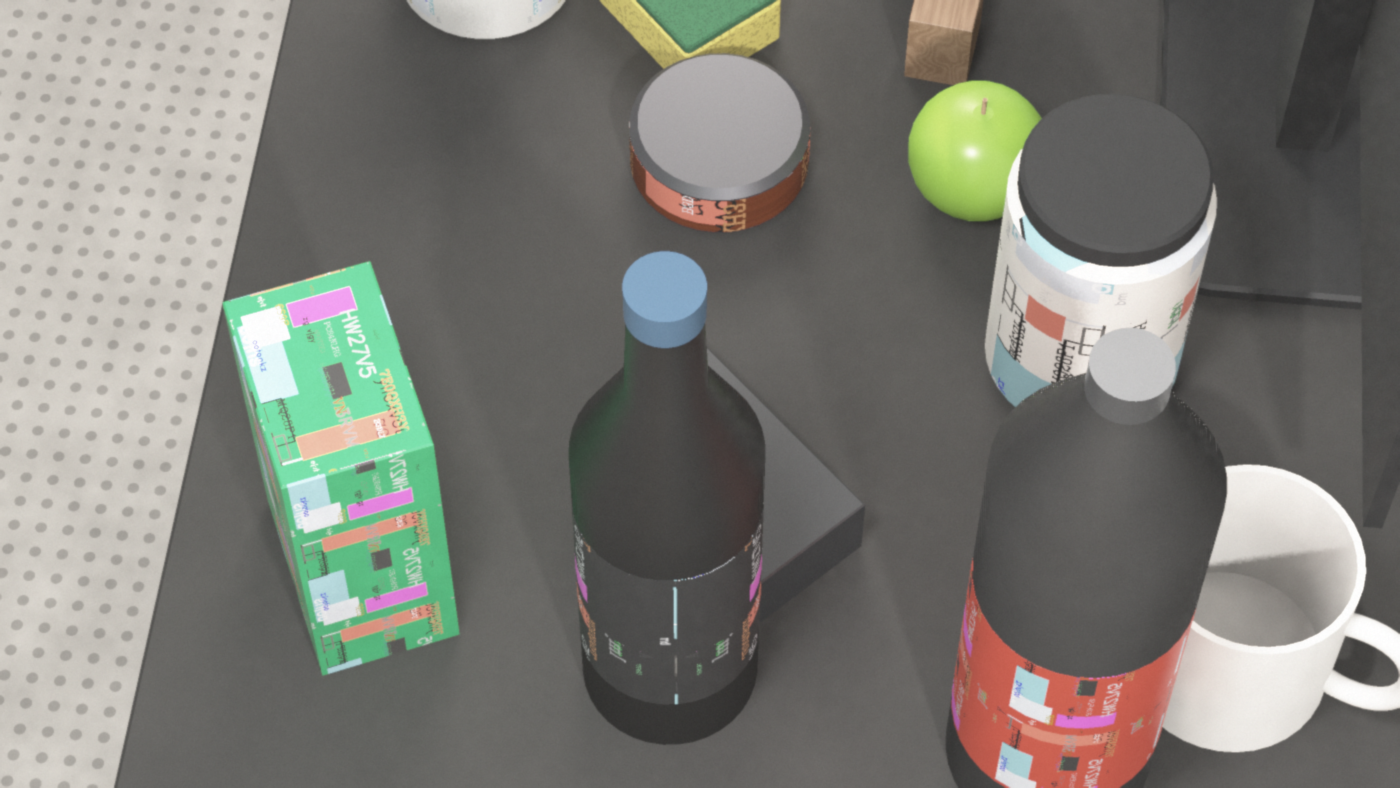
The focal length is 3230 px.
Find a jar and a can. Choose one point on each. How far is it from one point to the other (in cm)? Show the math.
Jar: at (1097, 238), depth ≈ 133.9 cm
Can: at (719, 142), depth ≈ 150.4 cm
Offset in the image plane ≈ 16.4 cm
Depth offset = 150.4 - 133.9 = 16.5 cm
Total distance = sqrt(offset in the image plane^2 + depth offset^2) = sqrt(16.4^2 + 16.5^2) = 23.3 cm
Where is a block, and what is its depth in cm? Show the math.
Pixel: (942, 39)
Opposite edges: (908, 36), (975, 43)
Span in the image = sqrt((975 - 908)^2 + (43 - 36)^2) = 67 px
Real span ≈ 3.2 cm
Depth = focal length * real span / span in the image = 3230 * 3.2 / 67 = 154.3 cm
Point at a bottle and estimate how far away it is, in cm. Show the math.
Pixel: (668, 521)
Opposite edges: (571, 498), (763, 498)
Span in the image = 763 - 571 = 192 px
Real span ≈ 7.4 cm
Depth = focal length * real span / span in the image = 3230 * 7.4 / 192 = 124.5 cm
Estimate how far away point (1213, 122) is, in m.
1.541
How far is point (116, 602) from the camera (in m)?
2.363
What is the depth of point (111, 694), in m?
2.325
